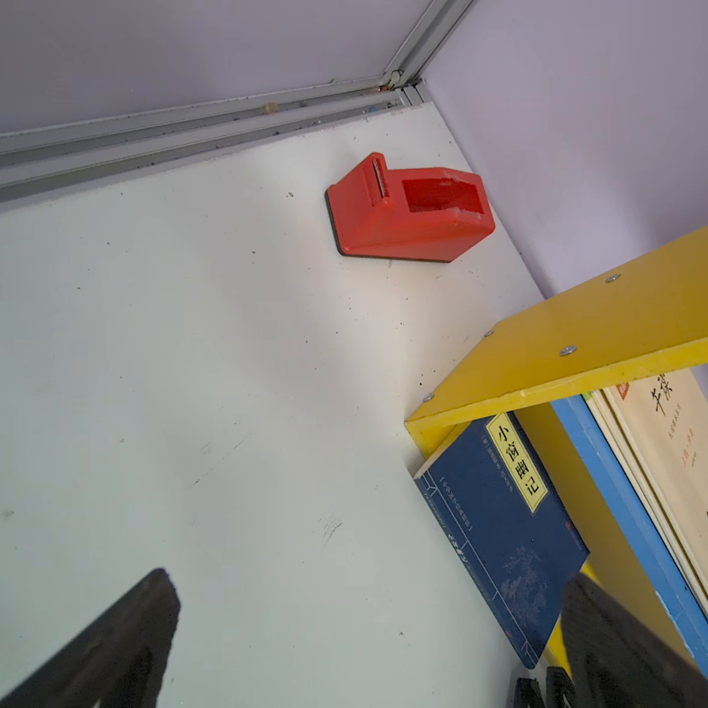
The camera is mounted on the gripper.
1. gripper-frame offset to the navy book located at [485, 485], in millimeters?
right 103 mm, down 161 mm and forward 205 mm
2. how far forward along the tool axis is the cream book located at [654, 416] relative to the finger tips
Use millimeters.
about 167 mm
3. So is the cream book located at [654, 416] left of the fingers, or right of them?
right
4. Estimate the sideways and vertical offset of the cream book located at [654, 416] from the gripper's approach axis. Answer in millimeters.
right 198 mm and down 68 mm
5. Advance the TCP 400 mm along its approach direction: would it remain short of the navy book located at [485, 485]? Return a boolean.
false
